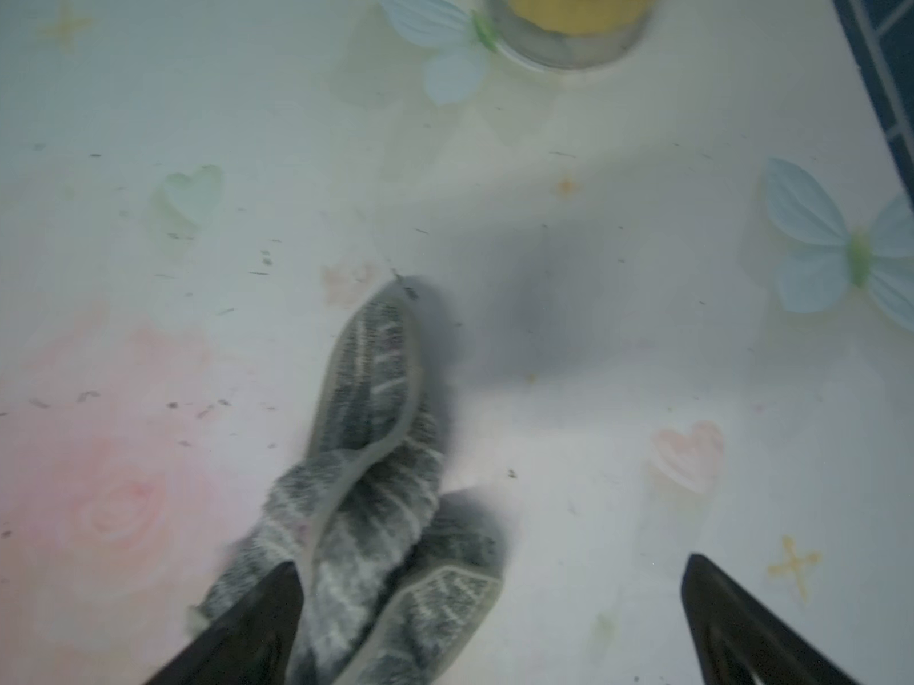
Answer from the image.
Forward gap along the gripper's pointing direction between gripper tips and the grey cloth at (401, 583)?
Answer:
3.8 centimeters
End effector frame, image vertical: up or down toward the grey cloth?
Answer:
Down
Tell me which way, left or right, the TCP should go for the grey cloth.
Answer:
Left
